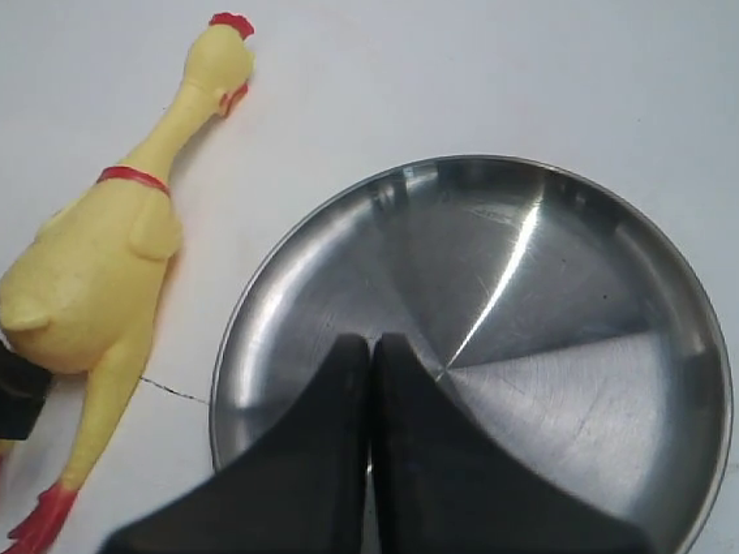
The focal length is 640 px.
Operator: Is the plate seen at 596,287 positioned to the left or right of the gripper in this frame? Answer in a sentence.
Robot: Horizontally, the plate seen at 596,287 is offset from the gripper to the right.
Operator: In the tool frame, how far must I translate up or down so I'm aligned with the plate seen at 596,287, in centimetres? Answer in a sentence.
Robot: The up/down move of the end effector in its own frame that lines it up with the plate seen at 596,287 is 7.2 centimeters down.
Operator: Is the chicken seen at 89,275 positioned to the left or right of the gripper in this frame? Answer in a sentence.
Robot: Horizontally, the chicken seen at 89,275 is offset from the gripper to the left.
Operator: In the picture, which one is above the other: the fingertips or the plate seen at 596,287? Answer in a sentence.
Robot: The plate seen at 596,287 appears above the fingertips in the picture.
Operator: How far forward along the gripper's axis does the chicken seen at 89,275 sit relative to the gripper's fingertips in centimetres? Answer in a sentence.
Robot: The approach depth from the fingertips to the chicken seen at 89,275 is about 23.3 centimeters.
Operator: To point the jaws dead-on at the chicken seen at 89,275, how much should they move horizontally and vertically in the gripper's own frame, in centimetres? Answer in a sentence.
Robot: Aligning the claw with the chicken seen at 89,275 in the gripper's frame takes 15.1 centimeters left and 7.4 centimeters down.
